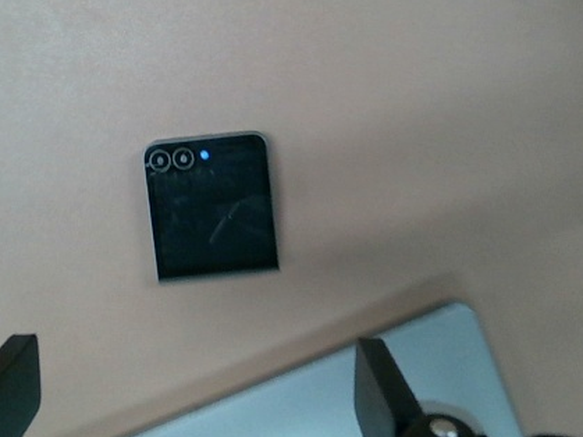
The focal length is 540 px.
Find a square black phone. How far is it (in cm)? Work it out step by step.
Position in the image: (208, 181)
Edges: (203, 137), (216, 273)
Apparent size = sqrt((216 - 203)^2 + (273 - 137)^2) = 137 px
True size ≈ 8.3 cm
Distance = focal length * true size / apparent size = 540 * 8.3 / 137 = 32.7 cm
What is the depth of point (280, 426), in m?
0.333
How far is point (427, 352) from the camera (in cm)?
32.8
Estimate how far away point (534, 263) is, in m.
0.331
